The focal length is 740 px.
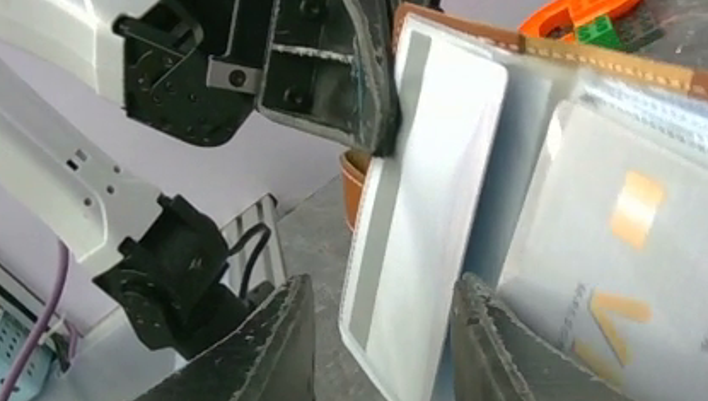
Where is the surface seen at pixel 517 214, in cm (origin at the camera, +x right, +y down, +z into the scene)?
(3.2, 0.3, 14.3)

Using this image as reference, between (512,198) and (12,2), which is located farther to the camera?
(12,2)

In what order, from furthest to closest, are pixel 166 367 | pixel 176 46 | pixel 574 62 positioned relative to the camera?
pixel 166 367
pixel 176 46
pixel 574 62

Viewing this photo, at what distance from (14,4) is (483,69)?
1.066 ft

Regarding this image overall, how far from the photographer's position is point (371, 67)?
195 millimetres

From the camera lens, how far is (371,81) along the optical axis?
0.192 meters

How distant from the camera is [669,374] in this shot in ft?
0.345

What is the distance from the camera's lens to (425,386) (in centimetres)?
16.6

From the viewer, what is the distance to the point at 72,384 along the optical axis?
2.654 feet

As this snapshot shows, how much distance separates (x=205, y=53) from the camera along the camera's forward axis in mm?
352

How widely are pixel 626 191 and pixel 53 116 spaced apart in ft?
1.533

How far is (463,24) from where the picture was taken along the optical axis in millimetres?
165

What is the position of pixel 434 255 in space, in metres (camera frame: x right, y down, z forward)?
(0.018, 0.012, 0.164)

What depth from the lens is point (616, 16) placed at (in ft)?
2.111

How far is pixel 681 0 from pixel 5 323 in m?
0.769

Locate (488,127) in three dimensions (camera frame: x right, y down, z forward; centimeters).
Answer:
(2.7, -1.5, 14.6)

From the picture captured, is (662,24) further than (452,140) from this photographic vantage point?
Yes

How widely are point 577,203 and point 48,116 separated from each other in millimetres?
455

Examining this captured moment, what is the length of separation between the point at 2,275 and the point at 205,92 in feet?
1.920

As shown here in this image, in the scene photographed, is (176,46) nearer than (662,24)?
Yes

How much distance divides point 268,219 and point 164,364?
200mm

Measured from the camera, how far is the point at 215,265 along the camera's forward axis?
22.02 inches

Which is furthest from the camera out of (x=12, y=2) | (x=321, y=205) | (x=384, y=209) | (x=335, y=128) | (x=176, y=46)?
(x=321, y=205)
